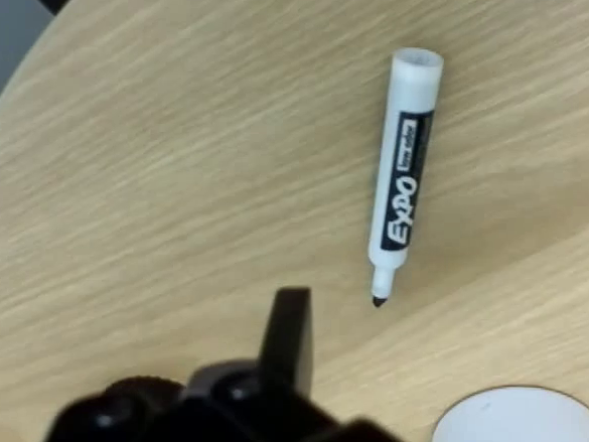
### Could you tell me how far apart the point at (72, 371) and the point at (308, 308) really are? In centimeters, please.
Looks like 28.1 centimeters.

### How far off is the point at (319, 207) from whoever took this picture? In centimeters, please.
It's 32.1 centimeters away.

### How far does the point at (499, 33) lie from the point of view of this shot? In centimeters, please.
I'd say 26.6 centimeters.

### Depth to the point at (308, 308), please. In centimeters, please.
Maybe 15.3 centimeters.

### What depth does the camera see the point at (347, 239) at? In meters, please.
Roughly 0.328 meters from the viewpoint.

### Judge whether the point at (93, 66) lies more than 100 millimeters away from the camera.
yes

